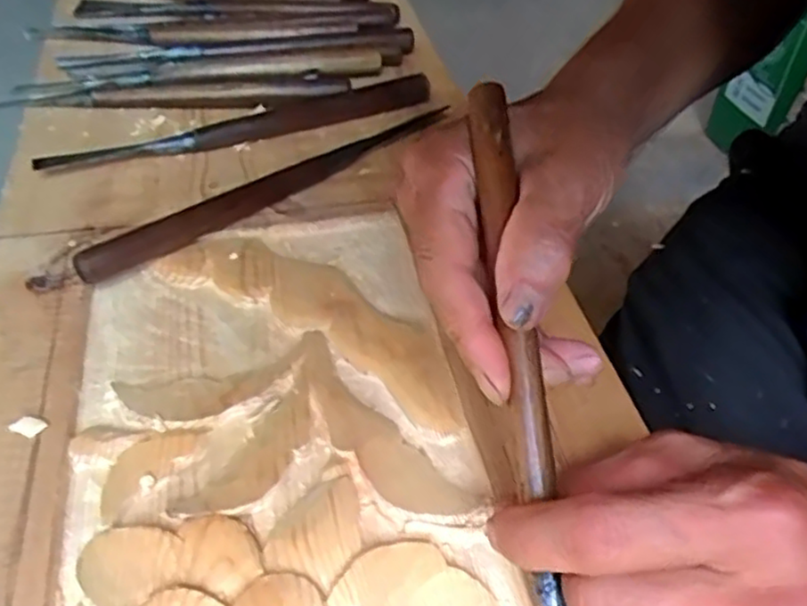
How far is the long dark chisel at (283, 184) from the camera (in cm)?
42.4
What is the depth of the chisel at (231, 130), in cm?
46.4
